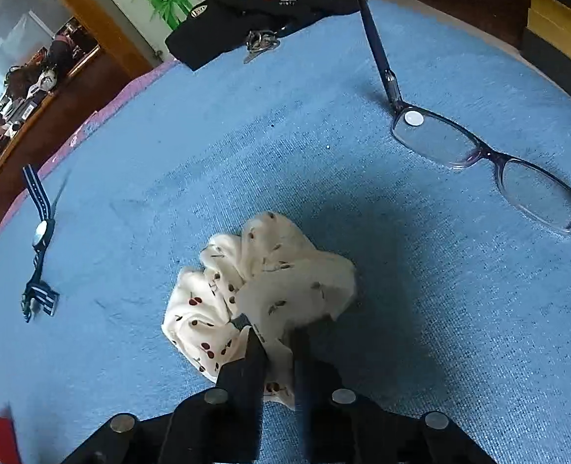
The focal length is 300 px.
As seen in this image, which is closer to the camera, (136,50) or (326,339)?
(326,339)

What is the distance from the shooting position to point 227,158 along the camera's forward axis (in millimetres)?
218

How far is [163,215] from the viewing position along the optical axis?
0.708 ft

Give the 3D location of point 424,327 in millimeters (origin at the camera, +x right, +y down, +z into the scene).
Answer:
(62, 41, 119)

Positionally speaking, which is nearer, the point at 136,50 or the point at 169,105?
the point at 169,105

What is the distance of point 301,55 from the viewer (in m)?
0.26

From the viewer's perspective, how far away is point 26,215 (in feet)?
1.22

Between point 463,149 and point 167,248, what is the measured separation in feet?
0.66

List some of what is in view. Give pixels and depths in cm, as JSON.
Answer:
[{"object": "white cherry-print scrunchie", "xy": [264, 279], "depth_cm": 11.3}]

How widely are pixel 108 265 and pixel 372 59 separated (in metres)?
0.28

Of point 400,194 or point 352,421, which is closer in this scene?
point 352,421

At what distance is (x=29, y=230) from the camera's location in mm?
334

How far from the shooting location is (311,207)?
17.1cm

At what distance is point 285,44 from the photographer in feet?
0.94

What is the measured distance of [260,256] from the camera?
0.13 m

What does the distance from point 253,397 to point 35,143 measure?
2.376 feet

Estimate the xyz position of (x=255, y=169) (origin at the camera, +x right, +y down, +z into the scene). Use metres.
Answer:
(-0.020, -0.043, 0.202)

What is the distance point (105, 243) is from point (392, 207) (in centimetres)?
22.9
